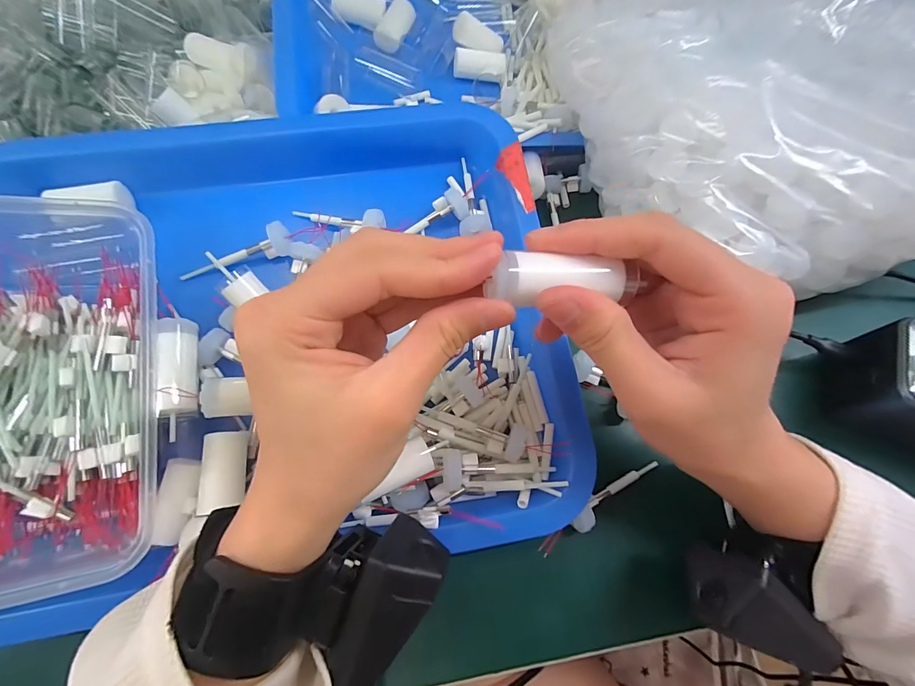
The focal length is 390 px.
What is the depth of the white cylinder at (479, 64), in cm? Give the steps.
Endpoints: (453, 62), (506, 68)
Actual size ≈ 4.3 cm
Apparent size = √((506 - 453)² + (68 - 62)²) = 53 px
Depth = focal length · actual size / apparent size = 390 · 4.3 / 53 = 31.6 cm
